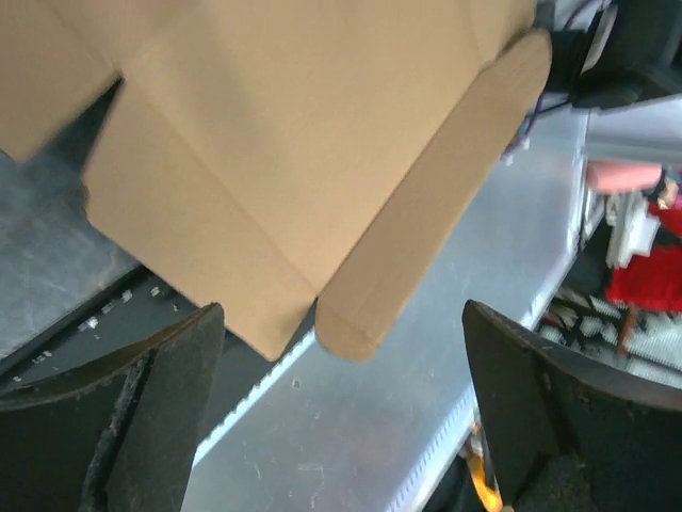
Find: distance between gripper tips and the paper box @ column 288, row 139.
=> approx. 13.6 centimeters
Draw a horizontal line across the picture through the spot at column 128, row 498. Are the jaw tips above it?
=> yes
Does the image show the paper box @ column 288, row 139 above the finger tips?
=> yes
